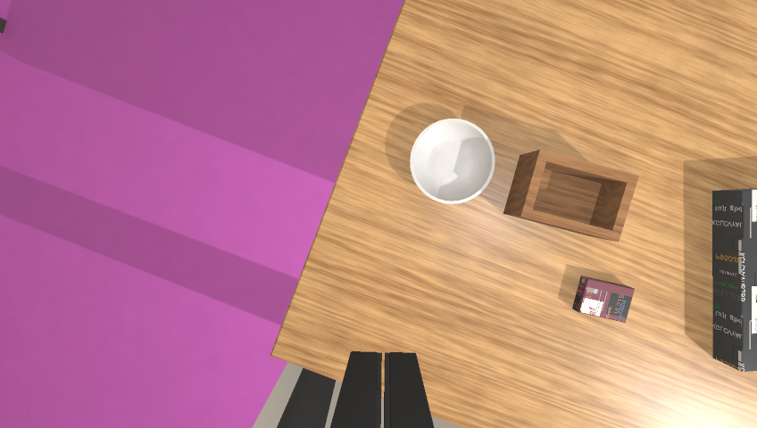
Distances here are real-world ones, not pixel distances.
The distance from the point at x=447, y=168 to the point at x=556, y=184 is 4.4 in.
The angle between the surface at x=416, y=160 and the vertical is 44°.
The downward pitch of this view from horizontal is 87°.
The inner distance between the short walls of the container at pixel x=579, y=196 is 3.0 in.
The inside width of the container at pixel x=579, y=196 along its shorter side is 1.8 in.
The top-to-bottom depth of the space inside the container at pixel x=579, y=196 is 1.4 in.
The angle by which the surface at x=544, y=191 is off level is 0°.
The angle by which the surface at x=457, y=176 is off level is 0°.
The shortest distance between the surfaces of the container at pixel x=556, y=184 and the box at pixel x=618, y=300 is 1.7 in.
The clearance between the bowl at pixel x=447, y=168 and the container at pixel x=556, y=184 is 1.1 in.
